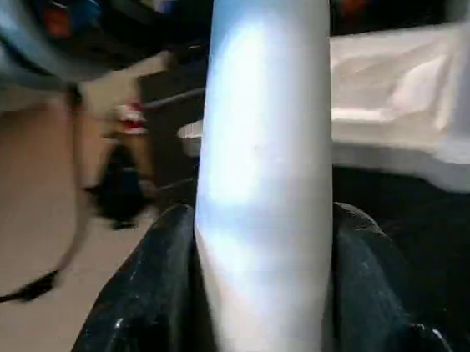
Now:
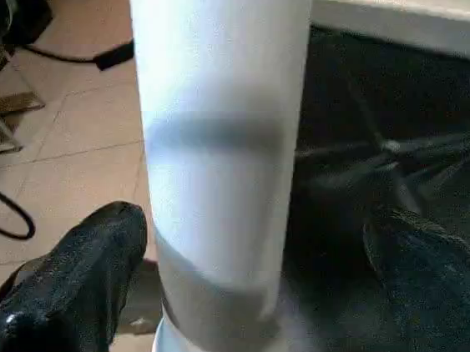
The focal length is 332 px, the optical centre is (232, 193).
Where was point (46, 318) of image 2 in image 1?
on the gripper
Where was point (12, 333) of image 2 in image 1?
on the gripper
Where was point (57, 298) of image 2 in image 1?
on the gripper
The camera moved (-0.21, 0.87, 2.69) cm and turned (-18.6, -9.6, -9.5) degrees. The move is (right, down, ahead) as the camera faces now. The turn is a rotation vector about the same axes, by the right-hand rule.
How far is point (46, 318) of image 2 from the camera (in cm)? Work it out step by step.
Match in image 1: it moves with the camera, so can't triangulate
Estimated depth ≈ 5.5 cm
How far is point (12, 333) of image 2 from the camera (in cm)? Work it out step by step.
Match in image 1: it moves with the camera, so can't triangulate
Estimated depth ≈ 5.3 cm
